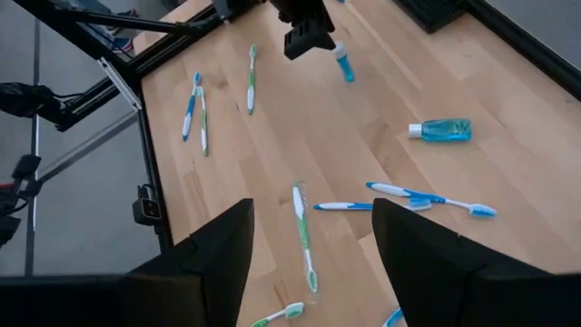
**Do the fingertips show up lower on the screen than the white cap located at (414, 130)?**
yes

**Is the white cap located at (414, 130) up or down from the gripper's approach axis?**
down

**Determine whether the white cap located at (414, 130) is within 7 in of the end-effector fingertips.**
no

